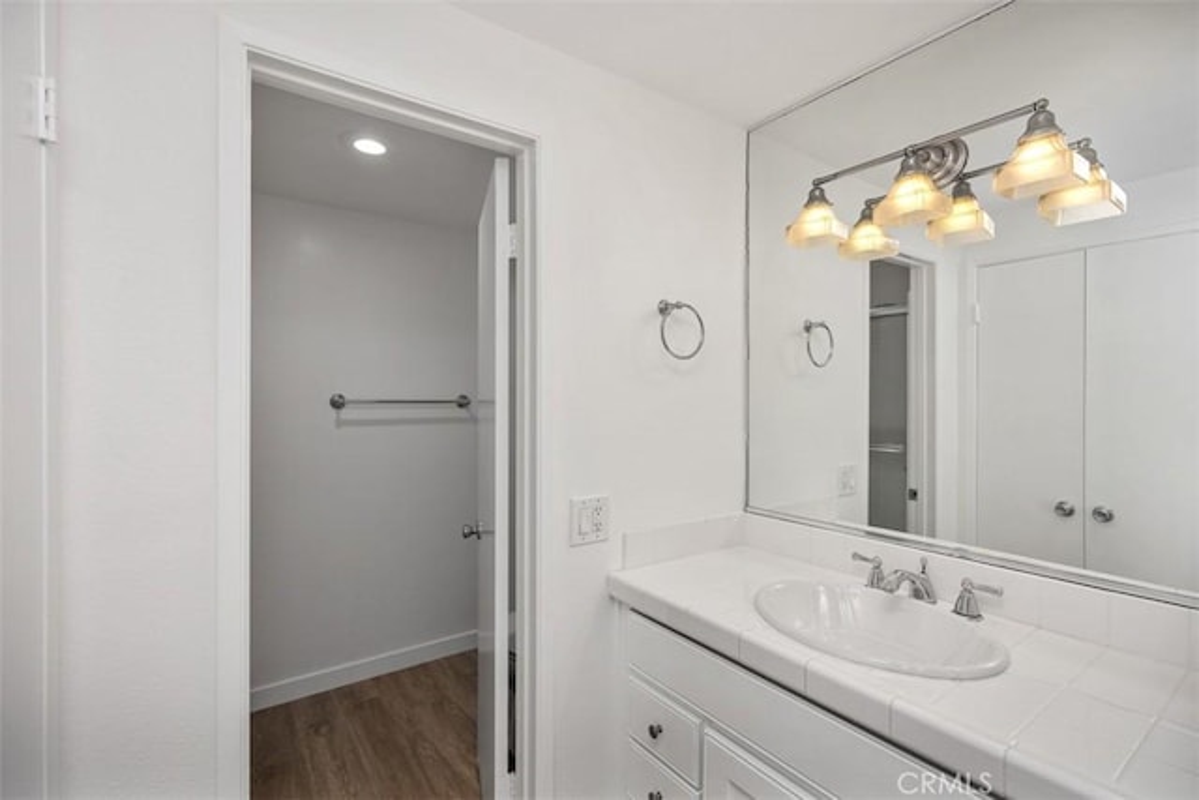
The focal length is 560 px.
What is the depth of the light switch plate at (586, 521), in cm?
152.3
